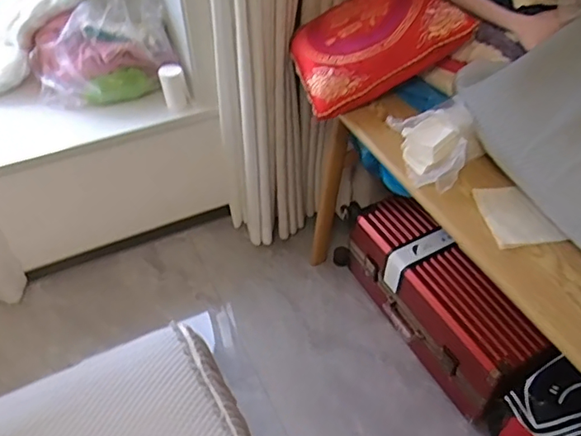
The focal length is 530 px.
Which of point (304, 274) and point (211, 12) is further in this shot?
point (304, 274)

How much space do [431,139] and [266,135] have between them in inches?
23.83

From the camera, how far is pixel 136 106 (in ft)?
5.280

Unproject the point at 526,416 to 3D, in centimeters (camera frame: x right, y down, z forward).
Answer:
(52.8, 44.5, 115.8)

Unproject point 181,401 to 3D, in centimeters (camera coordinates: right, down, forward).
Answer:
(-18.7, 31.6, 92.2)

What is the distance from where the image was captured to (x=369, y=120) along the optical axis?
1.188 meters

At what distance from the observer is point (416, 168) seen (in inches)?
41.30

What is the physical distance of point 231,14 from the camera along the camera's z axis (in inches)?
51.61

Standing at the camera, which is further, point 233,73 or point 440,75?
point 233,73

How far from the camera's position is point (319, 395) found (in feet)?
4.816

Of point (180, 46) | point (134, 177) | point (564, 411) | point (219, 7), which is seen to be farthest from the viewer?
point (134, 177)

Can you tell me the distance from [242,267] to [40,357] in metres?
0.631

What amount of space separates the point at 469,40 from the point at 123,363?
0.954m

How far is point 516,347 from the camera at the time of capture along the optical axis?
4.163ft

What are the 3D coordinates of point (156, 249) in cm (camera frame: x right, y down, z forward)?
(-44.9, 10.7, 180.5)

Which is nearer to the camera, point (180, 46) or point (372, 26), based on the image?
point (372, 26)

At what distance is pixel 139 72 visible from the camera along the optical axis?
1.550 m

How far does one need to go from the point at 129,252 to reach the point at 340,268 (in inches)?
27.85

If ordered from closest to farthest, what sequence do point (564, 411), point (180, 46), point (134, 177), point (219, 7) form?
point (564, 411) < point (219, 7) < point (180, 46) < point (134, 177)

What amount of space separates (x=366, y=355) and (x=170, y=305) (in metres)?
0.633

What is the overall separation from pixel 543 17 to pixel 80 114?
128.5cm

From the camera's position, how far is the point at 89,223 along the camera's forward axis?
5.772 feet

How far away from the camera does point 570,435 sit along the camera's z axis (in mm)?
1097
